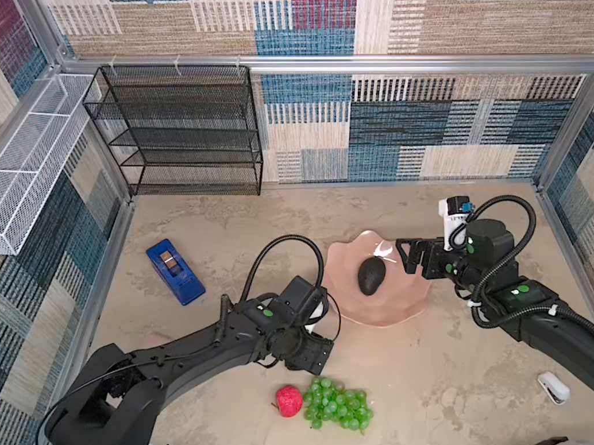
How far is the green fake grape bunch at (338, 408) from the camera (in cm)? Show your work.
Edges: (304, 400), (372, 417)
Physical span ≈ 13.1 cm
Span in pixels = sqrt((372 - 304)^2 + (417 - 400)^2) = 70 px
Focal length ≈ 440 px
Depth = focal length * physical span / span in pixels = 440 * 13.1 / 70 = 82.3 cm
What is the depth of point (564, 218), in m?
1.183
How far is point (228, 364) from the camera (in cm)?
57.5
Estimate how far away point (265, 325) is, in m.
0.613
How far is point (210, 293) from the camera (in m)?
1.024
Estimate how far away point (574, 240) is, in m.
1.142
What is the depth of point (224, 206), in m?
1.194
